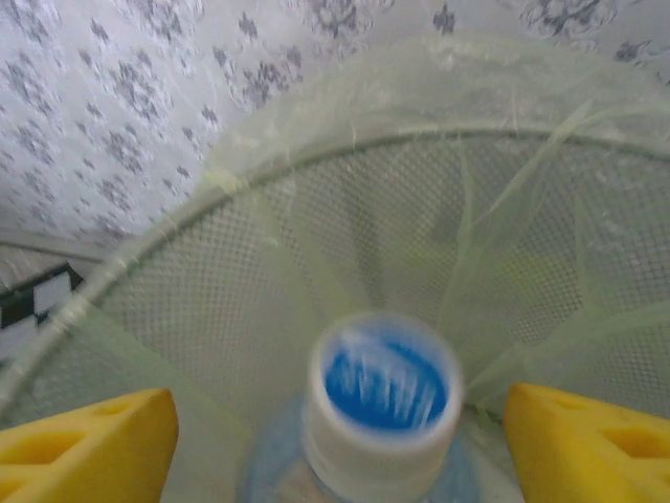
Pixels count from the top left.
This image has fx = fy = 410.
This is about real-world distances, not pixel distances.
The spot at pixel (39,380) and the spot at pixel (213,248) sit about 6.3 cm from each other.
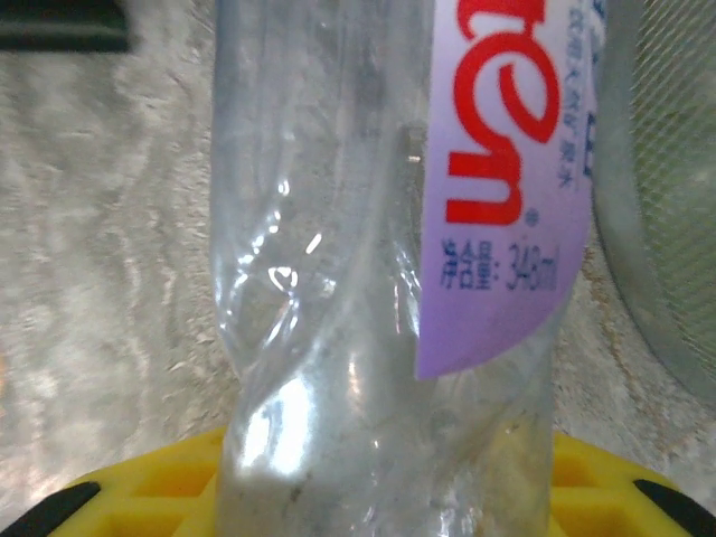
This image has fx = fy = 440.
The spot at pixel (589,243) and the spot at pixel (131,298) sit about 12.6 cm from each other.
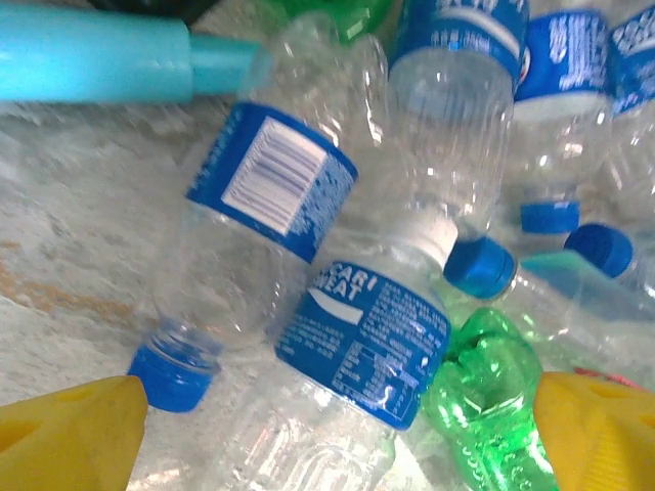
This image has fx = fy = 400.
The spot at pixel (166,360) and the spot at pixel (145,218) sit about 6.5 cm from each other.
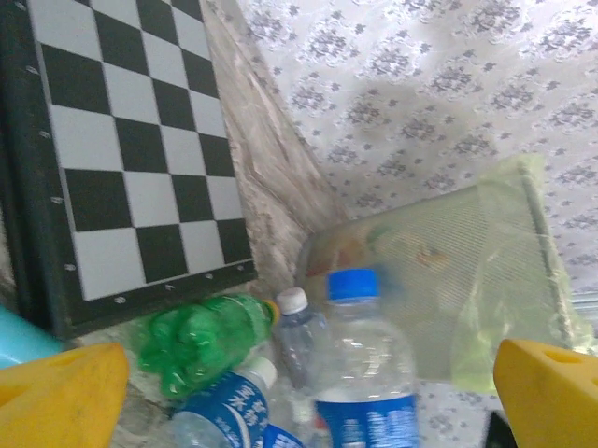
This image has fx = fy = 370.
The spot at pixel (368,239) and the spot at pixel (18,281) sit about 34.2 cm from each other.
